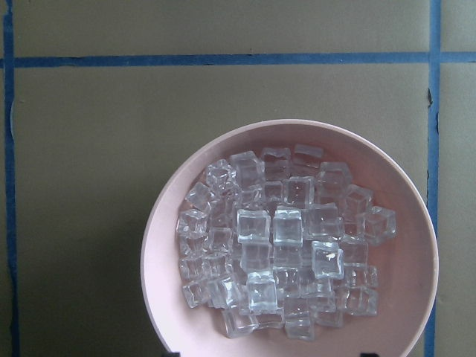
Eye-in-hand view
<question>Is the ice at pixel (x=328, y=265) wider than a width of 1 centimetre?
1. Yes
2. No</question>
<answer>1</answer>
<question>I'm trying to figure out the layout here. Is the large round pink bowl at pixel (x=405, y=260) on the left or the right of the ice at pixel (x=328, y=265) in the photo?
1. left
2. right</question>
<answer>2</answer>
